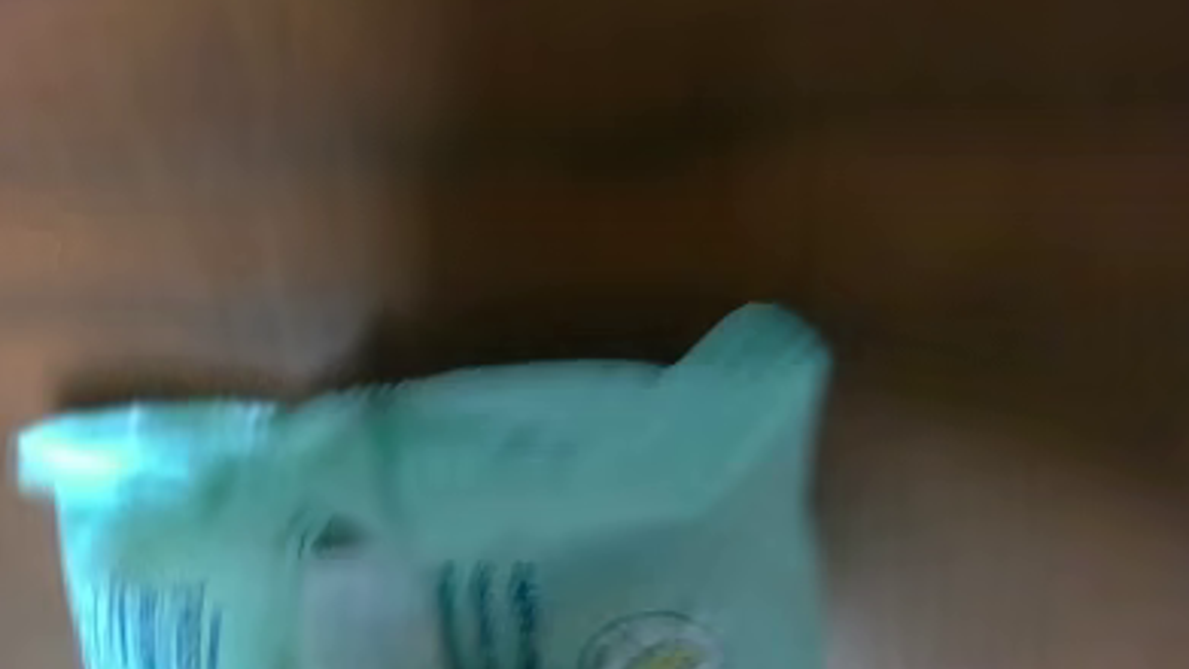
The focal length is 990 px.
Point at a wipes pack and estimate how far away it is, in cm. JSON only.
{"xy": [363, 551], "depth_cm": 10.3}
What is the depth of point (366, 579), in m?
0.104
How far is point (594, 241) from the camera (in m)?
0.103
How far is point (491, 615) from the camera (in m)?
0.103
